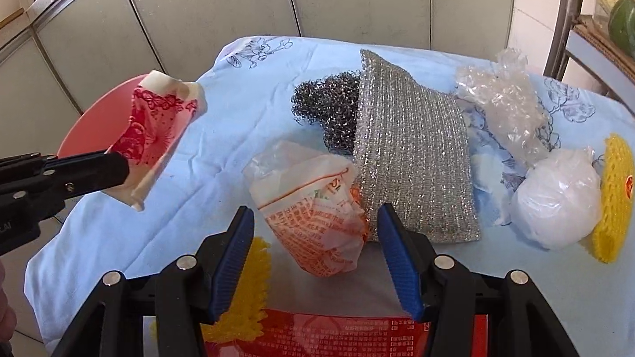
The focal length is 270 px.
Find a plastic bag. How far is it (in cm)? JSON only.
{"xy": [303, 190], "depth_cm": 11.1}
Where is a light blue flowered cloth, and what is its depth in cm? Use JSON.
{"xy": [139, 242], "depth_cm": 17.1}
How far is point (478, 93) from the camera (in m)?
0.178
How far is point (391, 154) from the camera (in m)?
0.160
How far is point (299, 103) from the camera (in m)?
0.202
